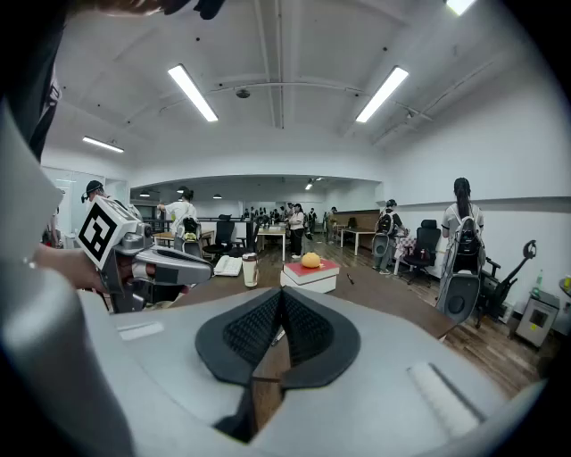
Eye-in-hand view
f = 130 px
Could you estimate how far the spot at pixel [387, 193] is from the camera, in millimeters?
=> 3051 mm
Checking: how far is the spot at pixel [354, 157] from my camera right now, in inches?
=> 121.1 in
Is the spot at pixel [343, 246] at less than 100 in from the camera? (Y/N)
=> N
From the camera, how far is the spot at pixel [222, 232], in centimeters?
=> 295.4 cm
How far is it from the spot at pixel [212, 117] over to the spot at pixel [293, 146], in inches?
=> 74.7 in
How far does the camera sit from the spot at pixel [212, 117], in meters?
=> 1.820 m
